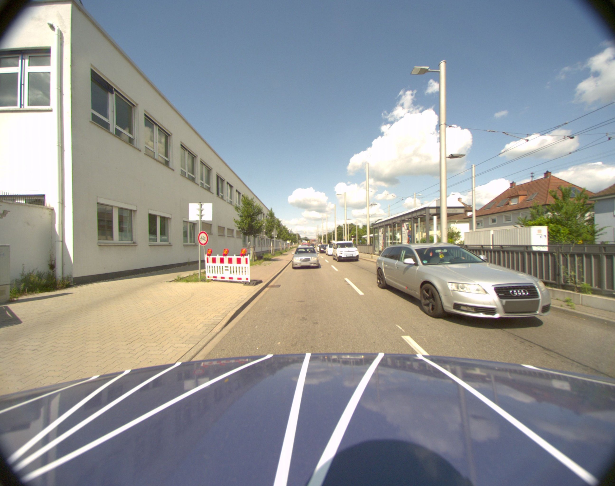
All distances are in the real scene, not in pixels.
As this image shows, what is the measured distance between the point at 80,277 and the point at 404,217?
14768 mm

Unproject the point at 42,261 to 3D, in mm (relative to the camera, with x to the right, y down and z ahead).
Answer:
(-8858, 532, 7193)

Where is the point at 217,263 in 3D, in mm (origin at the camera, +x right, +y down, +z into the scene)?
(-3555, 688, 8387)

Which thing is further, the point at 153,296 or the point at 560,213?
the point at 560,213

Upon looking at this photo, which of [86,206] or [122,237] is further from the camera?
[122,237]

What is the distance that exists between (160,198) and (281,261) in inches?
415

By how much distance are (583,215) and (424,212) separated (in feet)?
93.4

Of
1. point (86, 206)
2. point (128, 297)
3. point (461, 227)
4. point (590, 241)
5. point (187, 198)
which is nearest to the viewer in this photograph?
point (128, 297)

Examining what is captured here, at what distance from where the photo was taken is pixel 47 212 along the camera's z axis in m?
7.26

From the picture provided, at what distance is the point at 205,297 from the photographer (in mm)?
6664

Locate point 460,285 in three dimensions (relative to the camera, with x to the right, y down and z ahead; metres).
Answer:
(2.88, 0.77, 4.09)

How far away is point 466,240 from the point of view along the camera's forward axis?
25.0 ft

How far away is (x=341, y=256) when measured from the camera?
18.0 meters

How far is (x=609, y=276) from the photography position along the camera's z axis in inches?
154

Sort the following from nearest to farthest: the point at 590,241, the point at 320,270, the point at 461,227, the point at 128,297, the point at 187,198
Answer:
the point at 128,297, the point at 320,270, the point at 187,198, the point at 590,241, the point at 461,227

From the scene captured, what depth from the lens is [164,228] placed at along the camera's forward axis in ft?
42.7

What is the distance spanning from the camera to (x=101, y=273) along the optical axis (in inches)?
336

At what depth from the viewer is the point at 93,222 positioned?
824 centimetres

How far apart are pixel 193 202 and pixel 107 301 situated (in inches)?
436

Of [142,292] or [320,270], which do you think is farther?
[320,270]

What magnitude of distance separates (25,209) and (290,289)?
8.69 meters

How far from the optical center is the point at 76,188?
25.1 feet

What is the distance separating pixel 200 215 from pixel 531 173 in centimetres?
5055
